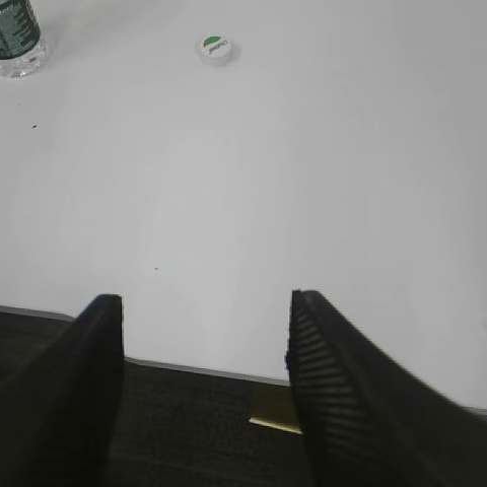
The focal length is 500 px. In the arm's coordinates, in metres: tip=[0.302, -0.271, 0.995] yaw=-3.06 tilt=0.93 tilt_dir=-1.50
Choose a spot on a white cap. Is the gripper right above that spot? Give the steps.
White cap: at (213, 50)
Spot straight below the gripper: (198, 437)
Error right in the image ≈ 0.016 m
Error up in the image ≈ 0.348 m
Image right, in the arm's axes = (cos(yaw), sin(yaw)) = (cos(-3.06), sin(-3.06)) = (-0.997, -0.082)
Image up, in the arm's axes = (-sin(yaw), cos(yaw)) = (0.082, -0.997)
Move = error right × image right + error up × image up = 0.016 × (-0.997, -0.082) + 0.348 × (0.082, -0.997) = (0.013, -0.348) m
New position = tip + move = (0.302, -0.271) + (0.013, -0.348) = (0.315, -0.619) m
Distance to move = √(0.013² + (-0.348)²) = 0.348 m
Lined up (within 0.02 m)? 0.348 ≥ 0.02, so no
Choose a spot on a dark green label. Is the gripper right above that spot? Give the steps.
Dark green label: at (5, 30)
Spot straight below the gripper: (198, 437)
Error right in the image ≈ -0.164 m
Error up in the image ≈ 0.322 m
Image right, in the arm's axes = (cos(yaw), sin(yaw)) = (cos(-3.06), sin(-3.06)) = (-0.997, -0.082)
Image up, in the arm's axes = (-sin(yaw), cos(yaw)) = (0.082, -0.997)
Move = error right × image right + error up × image up = -0.164 × (-0.997, -0.082) + 0.322 × (0.082, -0.997) = (0.190, -0.308) m
New position = tip + move = (0.302, -0.271) + (0.190, -0.308) = (0.492, -0.579) m
Distance to move = √(0.190² + (-0.308)²) = 0.362 m
Lined up (within 0.02 m)? 0.362 ≥ 0.02, so no
